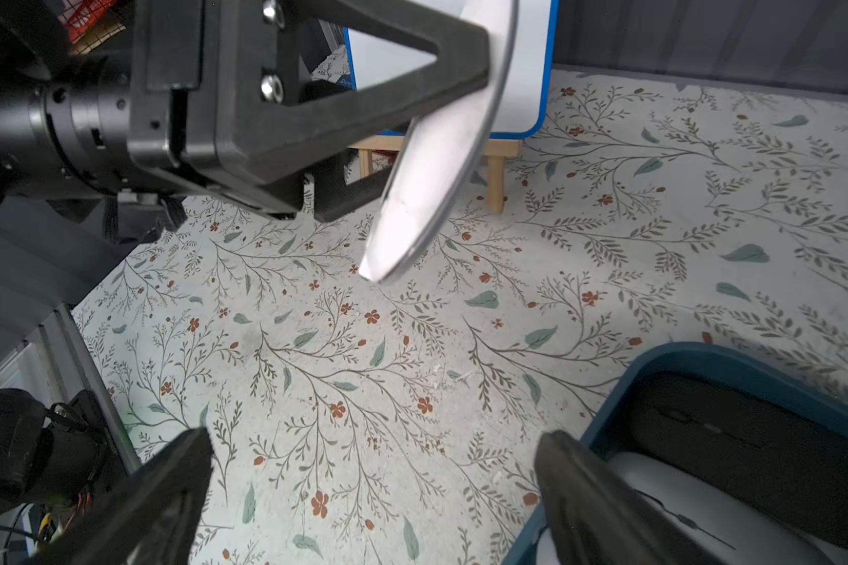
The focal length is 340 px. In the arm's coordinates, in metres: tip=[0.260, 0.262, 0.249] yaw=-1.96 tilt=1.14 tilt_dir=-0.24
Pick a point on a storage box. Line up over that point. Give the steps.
Storage box: pixel (646, 361)
Spot straight below the gripper: (468, 504)
Error right in the picture ≈ 0.134 m
Error up in the picture ≈ 0.069 m
Picture right, in the arm's axes = (cos(yaw), sin(yaw)) = (cos(-1.96), sin(-1.96)) = (-0.379, -0.925)
Picture up, in the arm's axes = (-sin(yaw), cos(yaw)) = (0.925, -0.379)
Move = error right × picture right + error up × picture up = 0.134 × (-0.379, -0.925) + 0.069 × (0.925, -0.379) = (0.013, -0.150) m
New position = tip + move = (0.260, 0.262) + (0.013, -0.150) = (0.273, 0.112) m
Distance to move = √(0.013² + (-0.150)²) = 0.151 m
Already lined up (within 0.02 m)? 0.151 ≥ 0.02, so no
